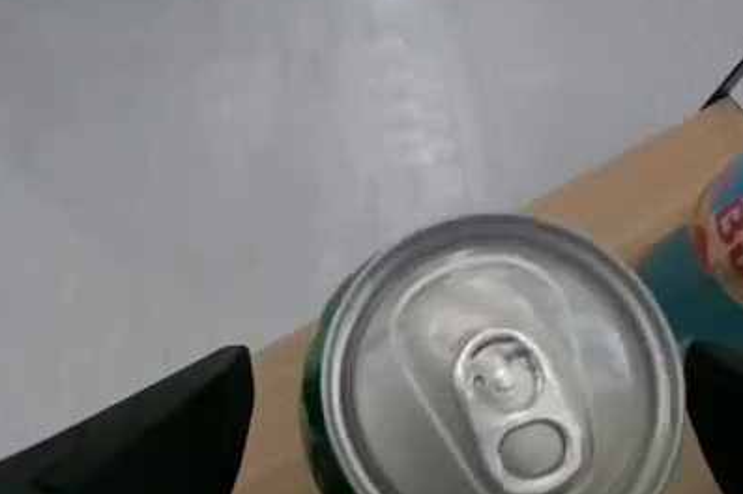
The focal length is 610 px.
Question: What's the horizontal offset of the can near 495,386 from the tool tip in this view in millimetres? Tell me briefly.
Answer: Estimate: 2 mm to the right.

